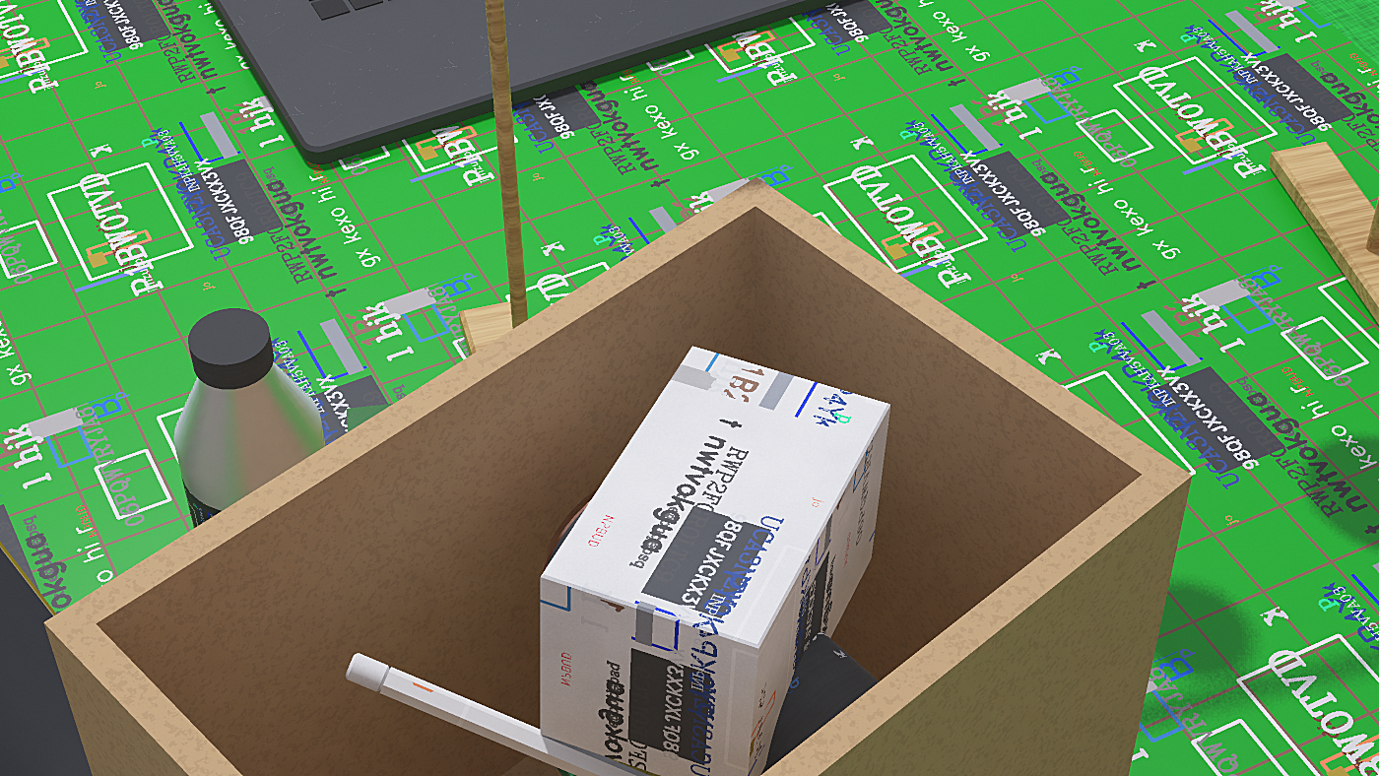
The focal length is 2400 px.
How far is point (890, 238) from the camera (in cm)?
117.2
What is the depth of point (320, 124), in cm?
121.7
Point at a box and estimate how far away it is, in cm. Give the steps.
Position in the image: (709, 567)
Edge pixels: (609, 757), (802, 378)
Span in pixels = √((802 - 609)² + (757 - 378)²) = 425 px
True span ≈ 14.1 cm
Distance = focal length × true span / span in pixels = 2400 × 14.1 / 425 = 79.6 cm
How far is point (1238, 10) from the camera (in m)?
1.298
